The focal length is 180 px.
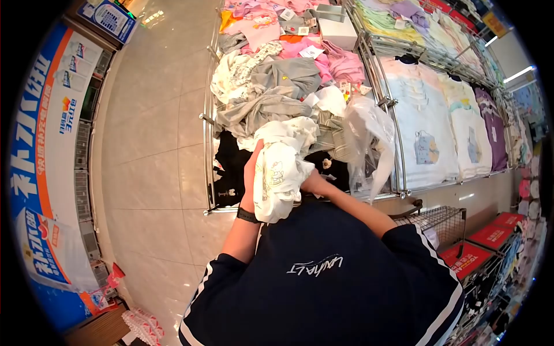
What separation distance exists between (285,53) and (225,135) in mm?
436

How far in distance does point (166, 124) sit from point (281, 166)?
1879 mm

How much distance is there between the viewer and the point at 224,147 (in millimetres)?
724

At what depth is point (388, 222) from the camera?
15.09 inches

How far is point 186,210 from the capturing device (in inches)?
59.07

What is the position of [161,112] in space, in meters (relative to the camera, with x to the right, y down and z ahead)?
(-1.437, -0.752, 1.615)

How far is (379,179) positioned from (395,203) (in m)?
1.19

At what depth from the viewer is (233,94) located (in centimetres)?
64.5

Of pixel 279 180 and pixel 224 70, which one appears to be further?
pixel 224 70

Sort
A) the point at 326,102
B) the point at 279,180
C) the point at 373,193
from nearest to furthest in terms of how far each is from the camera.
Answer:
1. the point at 279,180
2. the point at 373,193
3. the point at 326,102

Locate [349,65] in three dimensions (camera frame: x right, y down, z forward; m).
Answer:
(0.293, -0.495, 0.636)

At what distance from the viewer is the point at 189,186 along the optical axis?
1.51 meters

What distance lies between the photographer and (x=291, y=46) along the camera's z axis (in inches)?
23.13

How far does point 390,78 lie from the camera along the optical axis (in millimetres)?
672

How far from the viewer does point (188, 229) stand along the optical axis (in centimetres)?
150.0

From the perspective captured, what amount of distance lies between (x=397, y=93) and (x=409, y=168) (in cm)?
36.3

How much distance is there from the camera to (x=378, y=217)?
1.310ft

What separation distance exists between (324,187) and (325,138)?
0.23m

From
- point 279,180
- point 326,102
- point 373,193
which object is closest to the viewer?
point 279,180

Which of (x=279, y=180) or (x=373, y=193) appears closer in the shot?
(x=279, y=180)

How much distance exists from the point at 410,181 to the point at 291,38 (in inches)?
34.89

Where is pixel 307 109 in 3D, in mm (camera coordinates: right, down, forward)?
(83, -232, 586)
